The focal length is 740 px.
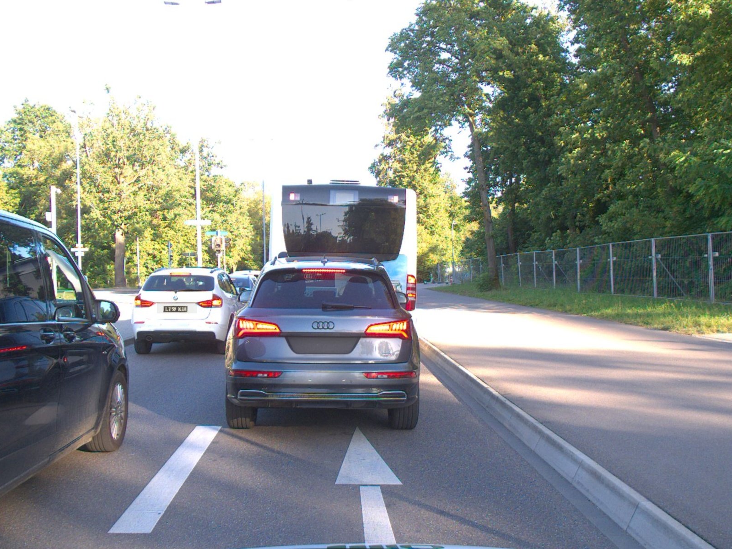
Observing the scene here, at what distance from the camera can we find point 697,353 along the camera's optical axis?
443 inches

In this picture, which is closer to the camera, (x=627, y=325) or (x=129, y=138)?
(x=627, y=325)

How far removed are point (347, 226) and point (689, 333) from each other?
6.99 meters

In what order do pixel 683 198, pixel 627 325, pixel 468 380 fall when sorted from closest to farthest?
pixel 468 380 < pixel 627 325 < pixel 683 198

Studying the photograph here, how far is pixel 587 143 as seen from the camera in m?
29.8

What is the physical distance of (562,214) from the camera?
3831cm

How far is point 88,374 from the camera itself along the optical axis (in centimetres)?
527

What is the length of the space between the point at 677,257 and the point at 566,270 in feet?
50.9

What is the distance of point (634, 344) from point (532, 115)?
93.4 ft

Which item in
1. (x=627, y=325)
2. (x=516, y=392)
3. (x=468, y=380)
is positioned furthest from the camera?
(x=627, y=325)

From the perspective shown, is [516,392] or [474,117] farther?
[474,117]

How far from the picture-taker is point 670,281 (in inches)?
985

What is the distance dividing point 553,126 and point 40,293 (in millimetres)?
33774

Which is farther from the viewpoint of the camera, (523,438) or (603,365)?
(603,365)

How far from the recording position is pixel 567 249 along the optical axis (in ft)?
121

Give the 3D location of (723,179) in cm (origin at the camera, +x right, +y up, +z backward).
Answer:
(975, 248, -2042)

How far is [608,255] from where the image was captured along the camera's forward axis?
95.5 feet

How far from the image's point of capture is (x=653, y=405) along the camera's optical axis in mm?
7375

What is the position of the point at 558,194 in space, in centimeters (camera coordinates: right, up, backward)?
(928, 369, -3593)

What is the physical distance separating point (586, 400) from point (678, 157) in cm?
1483

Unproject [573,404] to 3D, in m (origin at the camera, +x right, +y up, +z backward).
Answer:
(2.10, -1.26, -7.55)

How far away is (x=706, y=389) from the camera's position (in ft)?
26.7

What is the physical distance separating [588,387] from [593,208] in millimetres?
29362
